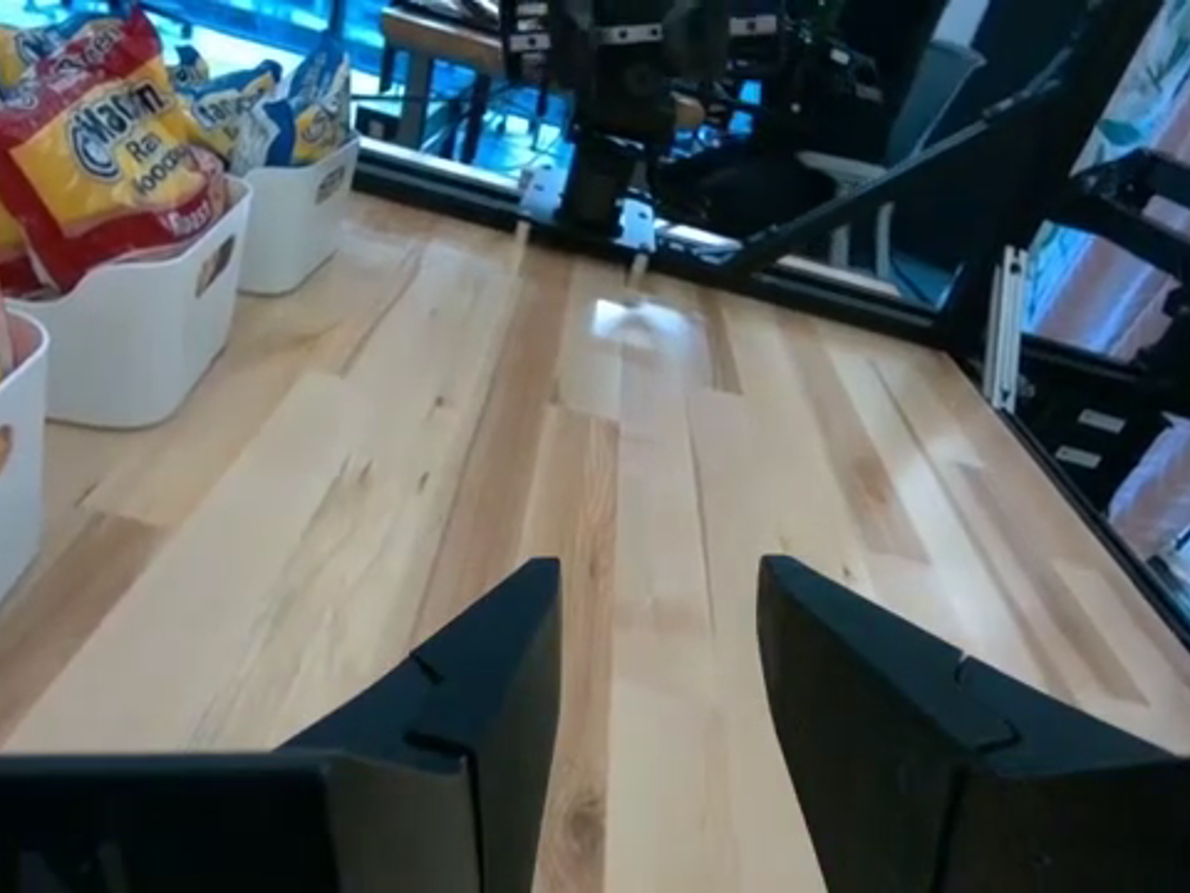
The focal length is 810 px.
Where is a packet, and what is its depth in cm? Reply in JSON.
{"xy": [112, 187], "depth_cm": 31.7}
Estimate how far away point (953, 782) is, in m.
0.06
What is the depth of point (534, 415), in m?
0.48
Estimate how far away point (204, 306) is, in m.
0.38
